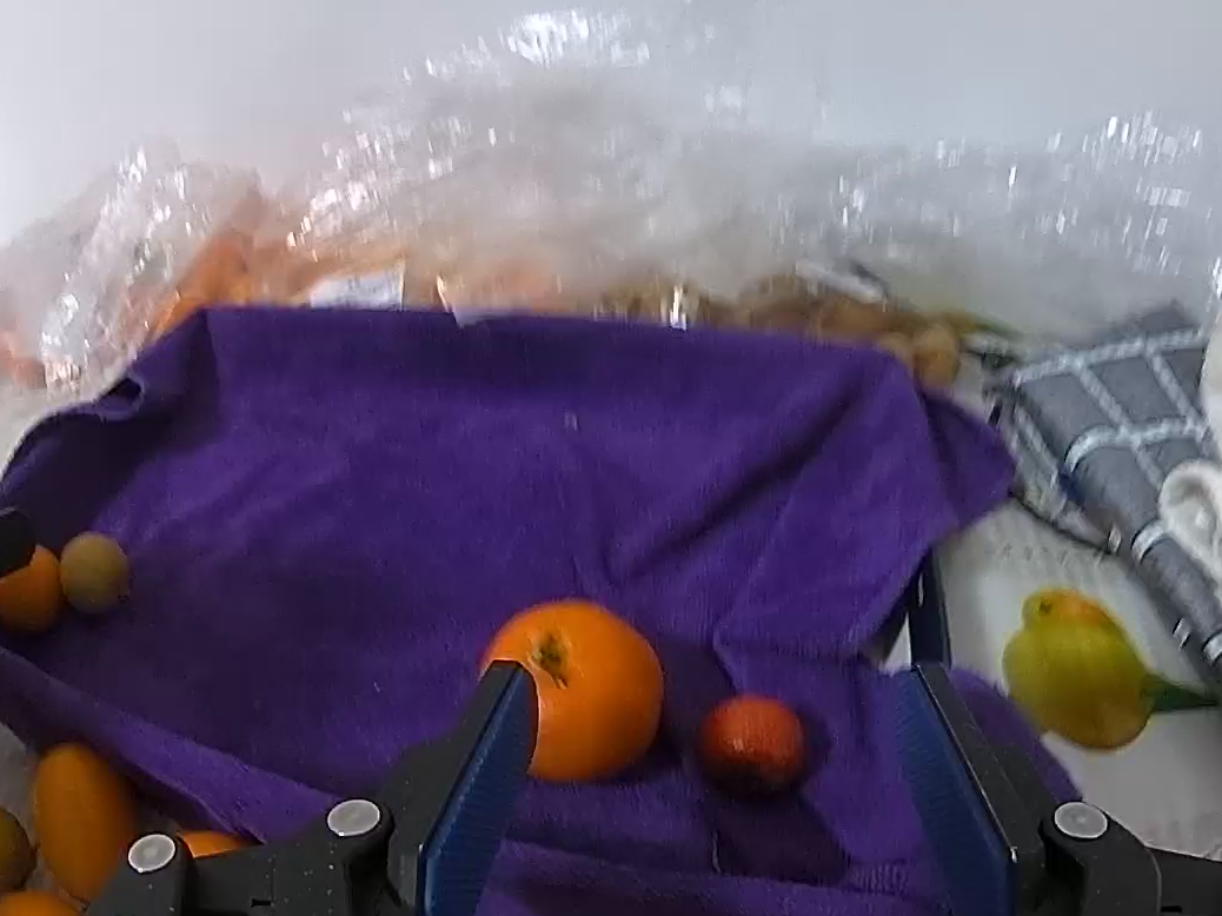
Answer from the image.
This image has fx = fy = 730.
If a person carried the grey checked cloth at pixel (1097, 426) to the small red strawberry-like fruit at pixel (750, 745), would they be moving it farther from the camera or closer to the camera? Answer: Closer.
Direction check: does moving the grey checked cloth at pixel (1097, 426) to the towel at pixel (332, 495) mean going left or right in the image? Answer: Left.
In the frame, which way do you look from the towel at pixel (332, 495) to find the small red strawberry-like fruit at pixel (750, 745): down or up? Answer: Down.
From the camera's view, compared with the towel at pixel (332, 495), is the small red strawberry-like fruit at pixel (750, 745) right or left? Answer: Right.
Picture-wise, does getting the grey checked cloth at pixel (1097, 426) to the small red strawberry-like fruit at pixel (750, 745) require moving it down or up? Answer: Down.
